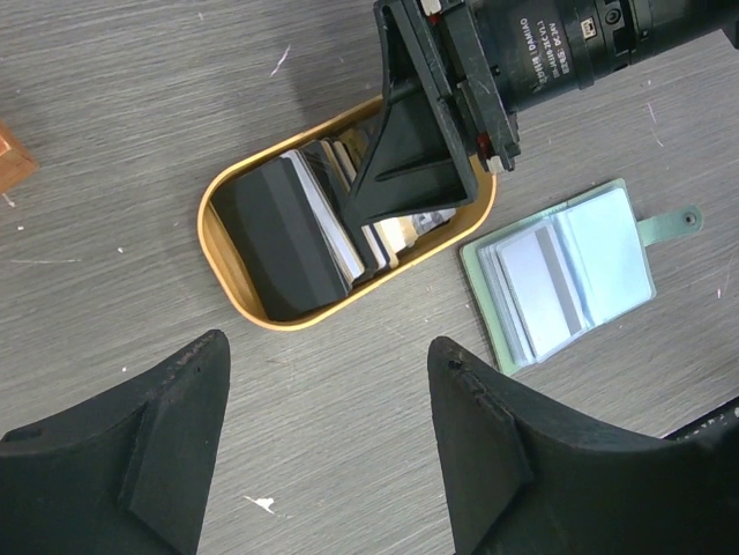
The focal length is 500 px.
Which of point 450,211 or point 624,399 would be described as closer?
point 450,211

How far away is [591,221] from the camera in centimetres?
39.7

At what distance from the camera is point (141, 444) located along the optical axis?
0.08 m

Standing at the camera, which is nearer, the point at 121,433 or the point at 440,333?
the point at 121,433

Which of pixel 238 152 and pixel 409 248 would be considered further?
pixel 409 248

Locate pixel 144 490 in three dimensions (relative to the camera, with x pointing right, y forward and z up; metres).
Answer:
(-0.037, 0.078, -0.035)

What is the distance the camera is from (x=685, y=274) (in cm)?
44.6

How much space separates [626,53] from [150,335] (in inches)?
11.46

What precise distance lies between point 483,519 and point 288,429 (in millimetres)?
256

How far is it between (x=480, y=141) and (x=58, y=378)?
274 millimetres

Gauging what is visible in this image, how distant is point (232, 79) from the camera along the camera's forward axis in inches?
12.41

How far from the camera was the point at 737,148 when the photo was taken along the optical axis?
46.4 centimetres

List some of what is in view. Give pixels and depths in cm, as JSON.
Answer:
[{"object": "black card", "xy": [278, 237], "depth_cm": 29.0}, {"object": "light blue card", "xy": [567, 271], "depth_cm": 38.7}]

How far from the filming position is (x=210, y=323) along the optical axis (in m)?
0.31

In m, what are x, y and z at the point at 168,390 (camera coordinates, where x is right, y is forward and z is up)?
(-0.039, 0.093, -0.022)

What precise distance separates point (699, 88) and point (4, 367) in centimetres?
56.8

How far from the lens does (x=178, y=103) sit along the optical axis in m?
0.30

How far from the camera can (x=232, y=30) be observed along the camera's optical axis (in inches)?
12.38
